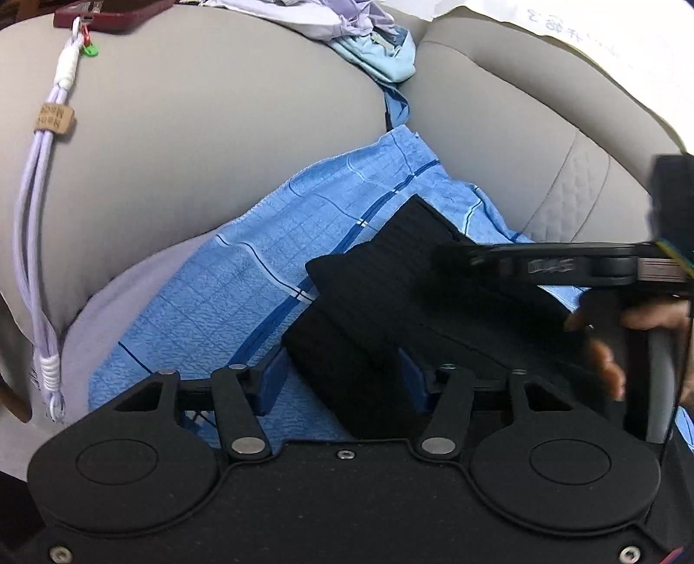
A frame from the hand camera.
Query: How far is the point at <197, 275> from me, looking through this camera in inches? Just the number.
Result: 7
Query: How far into the scene is the point at <491, 214>, counting from the camera in inches? Just the number.
Result: 19
Query: Judging by depth only, is the point at <268, 34> nearer to the viewer than the point at <89, 327>?
Result: No.
Query: How far does the camera sit from the point at <207, 258> in inches? Just the number.
Result: 8
Query: For this image, determine the depth of the point at <101, 312>. I need it in inches. Just the number.
Result: 6
Query: What is the Euclidean distance between the point at <89, 327> and the point at <207, 258> in inches? Just the number.
Result: 4
